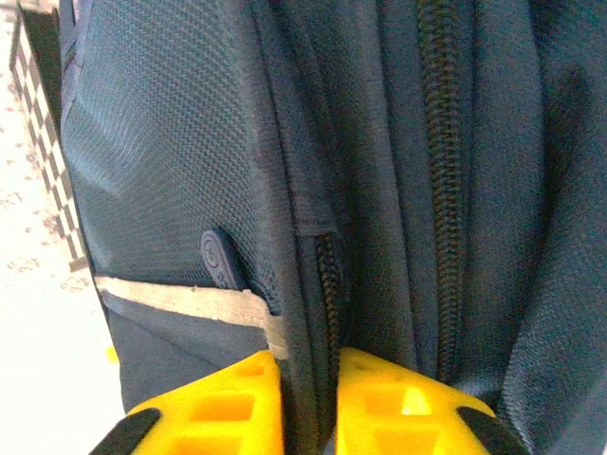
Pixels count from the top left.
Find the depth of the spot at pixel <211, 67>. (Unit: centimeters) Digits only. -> 8.4
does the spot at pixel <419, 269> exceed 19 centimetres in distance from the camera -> no
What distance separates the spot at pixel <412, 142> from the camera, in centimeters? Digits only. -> 8.1
